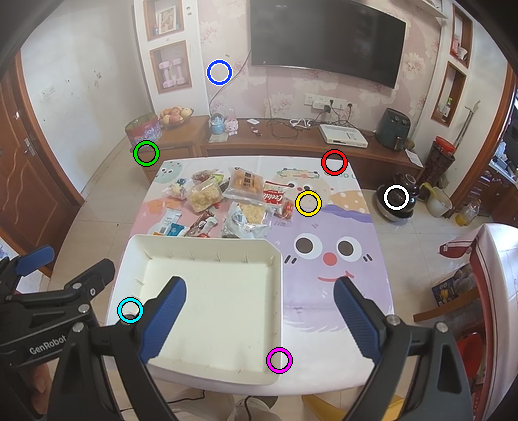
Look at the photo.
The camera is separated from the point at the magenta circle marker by 23.7 centimetres.
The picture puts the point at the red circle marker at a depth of 60.1 centimetres.
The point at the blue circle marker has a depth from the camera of 107.5 centimetres.
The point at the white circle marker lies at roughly 112.5 centimetres from the camera.
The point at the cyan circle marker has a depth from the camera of 31.2 centimetres.
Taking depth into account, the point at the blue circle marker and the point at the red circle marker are 112.8 centimetres apart.
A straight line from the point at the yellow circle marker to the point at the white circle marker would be 103.8 centimetres long.
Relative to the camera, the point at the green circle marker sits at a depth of 107.7 centimetres.
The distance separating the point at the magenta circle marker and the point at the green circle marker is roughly 131.9 centimetres.
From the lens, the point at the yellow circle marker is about 49.7 centimetres away.
